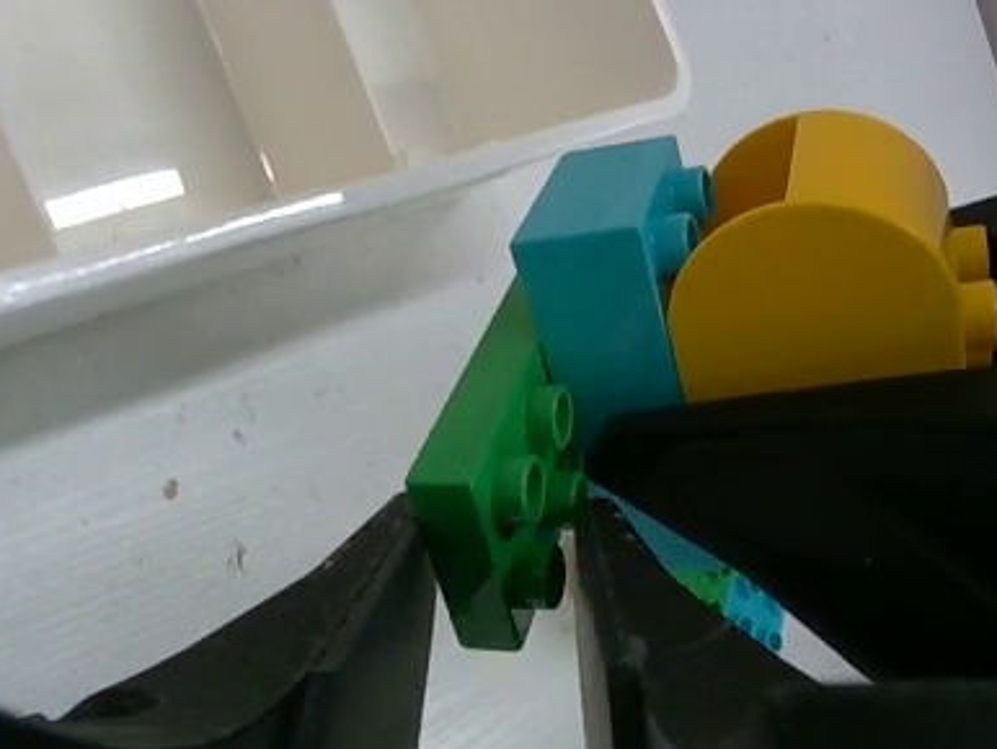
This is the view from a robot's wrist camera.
Q1. is the white tray seen at <78, 32> left or right of the green lego seen at <497, 481> in this picture?
A1. left

Q2. Using the green lego seen at <497, 481> as the origin, is the white tray seen at <78, 32> up or down along the image's vertical axis?
A2. up

Q3. The green lego seen at <497, 481> is fixed in place. Closer to the camera or farther from it: which way does the white tray seen at <78, 32> have to go to reach it?
A3. closer

